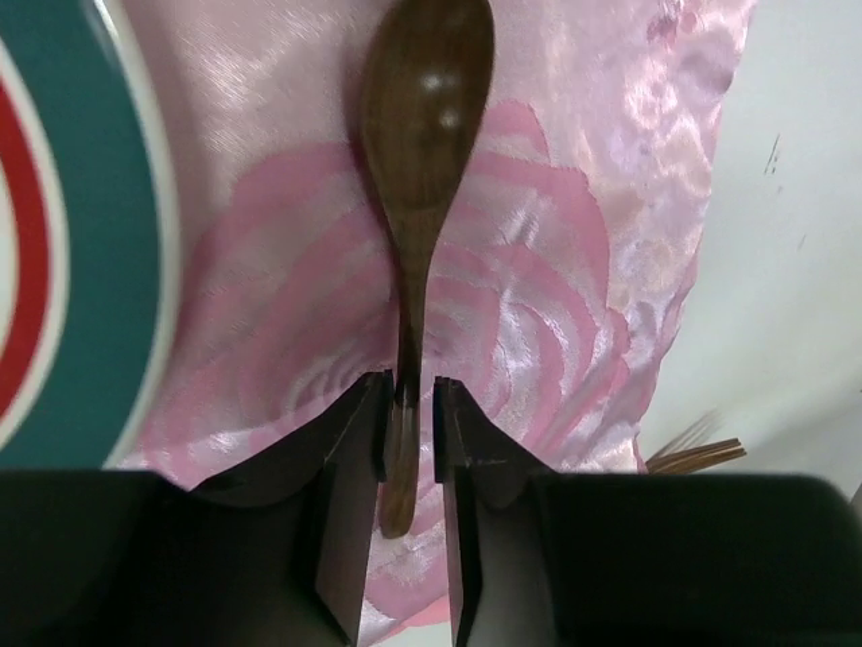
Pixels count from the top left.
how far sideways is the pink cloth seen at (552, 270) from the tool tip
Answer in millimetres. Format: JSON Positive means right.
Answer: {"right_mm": 43}
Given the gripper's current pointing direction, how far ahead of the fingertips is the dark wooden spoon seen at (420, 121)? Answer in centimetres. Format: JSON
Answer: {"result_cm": 2.4}
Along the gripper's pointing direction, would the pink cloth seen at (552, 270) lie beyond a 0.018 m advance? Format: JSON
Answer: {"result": true}
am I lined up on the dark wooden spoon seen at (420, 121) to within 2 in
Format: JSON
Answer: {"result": false}
